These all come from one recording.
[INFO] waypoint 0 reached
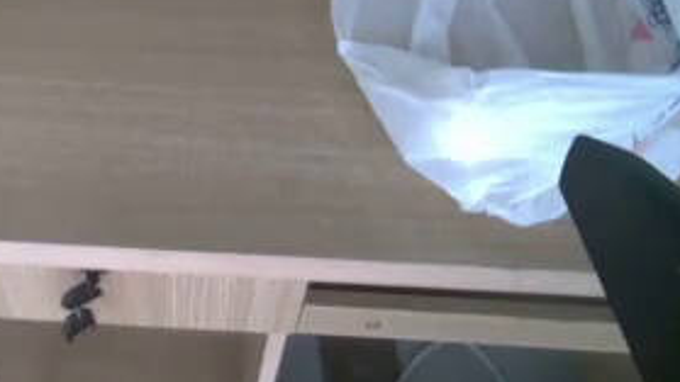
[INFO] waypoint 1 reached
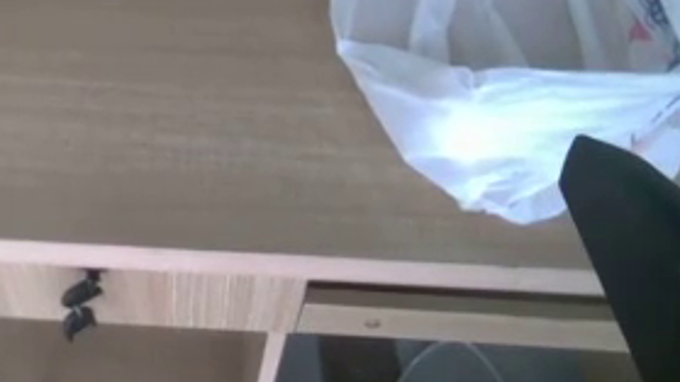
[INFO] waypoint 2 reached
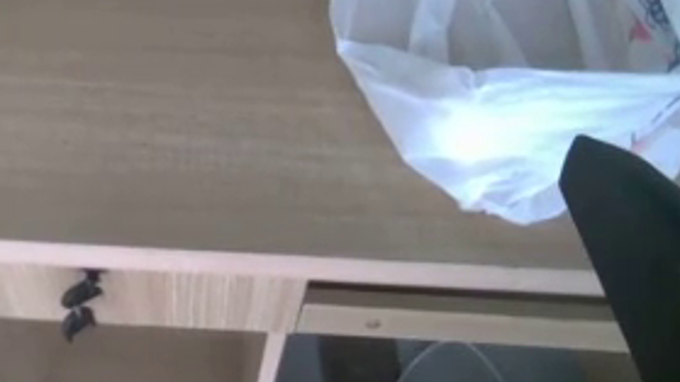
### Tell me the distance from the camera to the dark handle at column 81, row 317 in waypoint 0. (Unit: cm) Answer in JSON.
{"estimate_cm": 52.1}

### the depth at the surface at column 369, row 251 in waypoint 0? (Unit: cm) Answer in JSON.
{"estimate_cm": 49.7}

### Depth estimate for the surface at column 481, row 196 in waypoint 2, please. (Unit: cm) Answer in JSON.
{"estimate_cm": 49.7}

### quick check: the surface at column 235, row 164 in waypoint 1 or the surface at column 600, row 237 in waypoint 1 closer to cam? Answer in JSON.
{"estimate": "surface at column 600, row 237 in waypoint 1"}

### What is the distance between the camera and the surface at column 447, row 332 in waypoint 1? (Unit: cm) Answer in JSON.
{"estimate_cm": 62.6}

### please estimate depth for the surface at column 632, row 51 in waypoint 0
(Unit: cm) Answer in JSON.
{"estimate_cm": 56.9}

